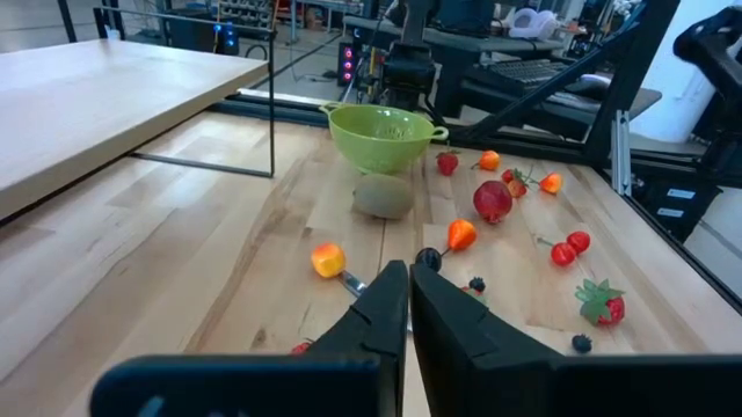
how far away is the brown-green kiwi-like ball from the gripper's fingertips in x, y and z? use cm and camera axes x right, y down, z forward, measuring from the fingertips.
(0.0, -3.9, 31.7)

